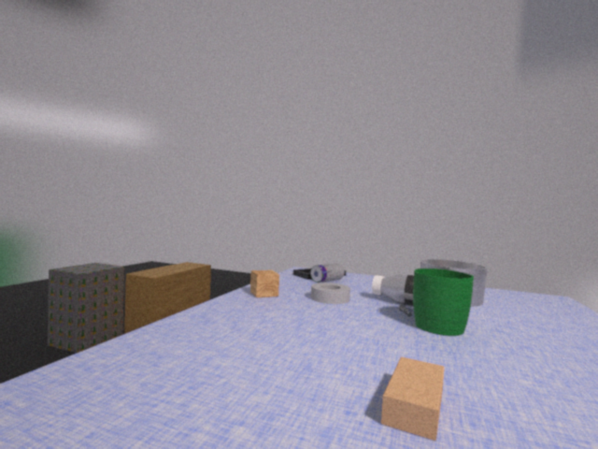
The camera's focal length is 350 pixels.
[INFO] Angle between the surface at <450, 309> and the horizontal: 86 deg
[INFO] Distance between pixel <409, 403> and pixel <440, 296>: 20.4 cm
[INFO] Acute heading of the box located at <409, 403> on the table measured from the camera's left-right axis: 64 deg
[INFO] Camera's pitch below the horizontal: 3 deg
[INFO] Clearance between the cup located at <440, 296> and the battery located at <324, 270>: 22.7 cm
